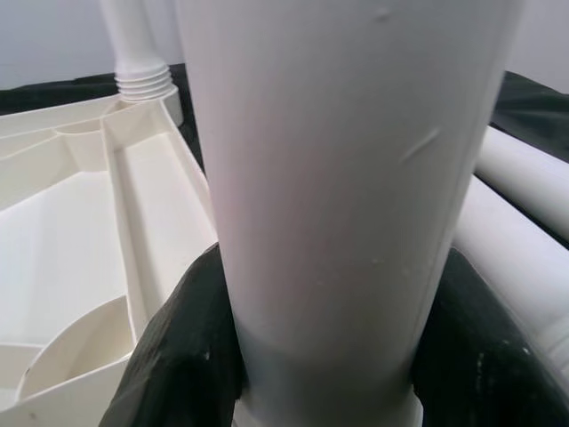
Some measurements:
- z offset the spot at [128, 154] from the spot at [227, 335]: 23.4 cm
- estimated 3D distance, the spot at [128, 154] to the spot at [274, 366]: 27.5 cm
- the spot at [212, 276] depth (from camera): 6.7 cm
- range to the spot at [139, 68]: 30.4 cm
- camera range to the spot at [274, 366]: 6.3 cm
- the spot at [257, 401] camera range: 6.9 cm
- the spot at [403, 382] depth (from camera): 6.5 cm
